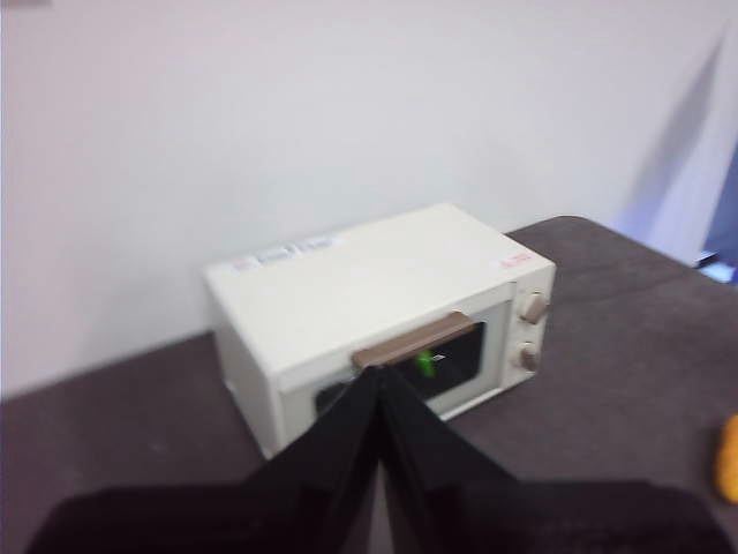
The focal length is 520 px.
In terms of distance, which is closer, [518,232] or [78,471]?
[78,471]

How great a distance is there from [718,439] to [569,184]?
2.194 ft

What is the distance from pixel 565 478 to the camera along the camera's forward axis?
1.983ft

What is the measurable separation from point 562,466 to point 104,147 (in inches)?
26.91

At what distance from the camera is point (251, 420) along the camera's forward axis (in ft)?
2.016

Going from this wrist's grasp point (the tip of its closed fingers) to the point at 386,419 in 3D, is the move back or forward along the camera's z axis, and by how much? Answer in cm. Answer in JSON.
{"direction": "back", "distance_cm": 1.9}

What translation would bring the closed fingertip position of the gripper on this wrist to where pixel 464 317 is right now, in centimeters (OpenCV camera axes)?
(9.0, 1.3, 42.8)

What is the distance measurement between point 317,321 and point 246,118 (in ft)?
1.202

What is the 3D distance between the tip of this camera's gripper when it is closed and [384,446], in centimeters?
1.3

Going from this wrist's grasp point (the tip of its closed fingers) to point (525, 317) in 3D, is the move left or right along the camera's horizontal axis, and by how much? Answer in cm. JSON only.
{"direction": "right", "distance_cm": 17.6}

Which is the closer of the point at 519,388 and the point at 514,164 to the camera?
the point at 519,388

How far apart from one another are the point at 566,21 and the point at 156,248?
2.691 feet

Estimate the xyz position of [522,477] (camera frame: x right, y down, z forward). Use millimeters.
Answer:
(167, 230, 605)

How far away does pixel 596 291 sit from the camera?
933 millimetres

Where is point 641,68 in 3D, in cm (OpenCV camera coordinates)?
(57.1, -45.3, 113.9)

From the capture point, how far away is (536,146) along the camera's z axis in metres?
1.070

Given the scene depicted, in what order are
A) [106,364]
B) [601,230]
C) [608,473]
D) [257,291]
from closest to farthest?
[257,291] → [608,473] → [106,364] → [601,230]

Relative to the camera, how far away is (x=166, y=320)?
2.655ft

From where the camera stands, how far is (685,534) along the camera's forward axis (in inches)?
2.01

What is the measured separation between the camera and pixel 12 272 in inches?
26.42

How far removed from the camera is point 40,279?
0.692 m

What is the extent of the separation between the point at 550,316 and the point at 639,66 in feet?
2.118

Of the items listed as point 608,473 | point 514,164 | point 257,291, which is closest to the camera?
point 257,291

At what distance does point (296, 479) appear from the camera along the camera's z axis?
79mm

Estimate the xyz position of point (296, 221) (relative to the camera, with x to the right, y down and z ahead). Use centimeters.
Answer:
(-13.2, -9.3, 85.3)

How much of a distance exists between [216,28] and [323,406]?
495mm

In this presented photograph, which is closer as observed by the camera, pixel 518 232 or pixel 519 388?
pixel 519 388
